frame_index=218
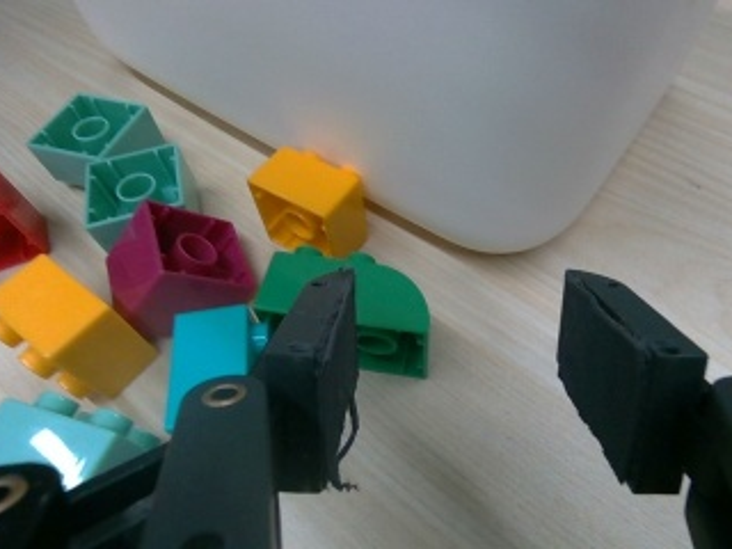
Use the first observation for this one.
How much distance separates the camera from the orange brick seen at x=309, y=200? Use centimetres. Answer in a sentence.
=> The distance from the camera to the orange brick seen at x=309, y=200 is 15.4 centimeters.
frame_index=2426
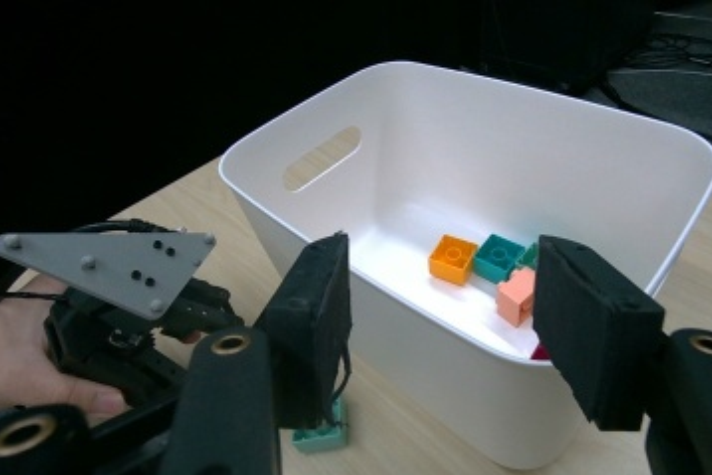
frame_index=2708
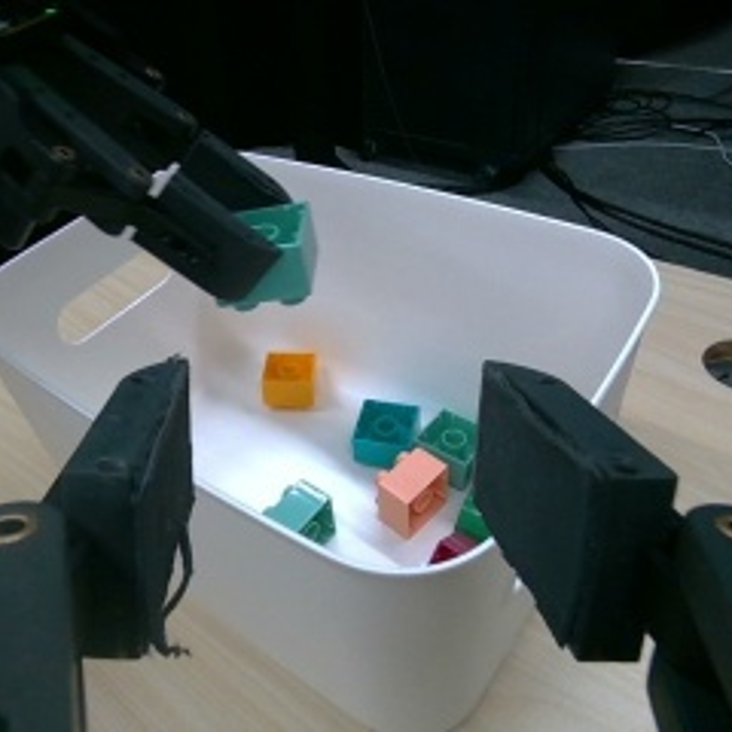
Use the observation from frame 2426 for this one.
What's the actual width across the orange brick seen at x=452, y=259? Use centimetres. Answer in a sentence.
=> The estimated width of the orange brick seen at x=452, y=259 is 3.6 centimeters.
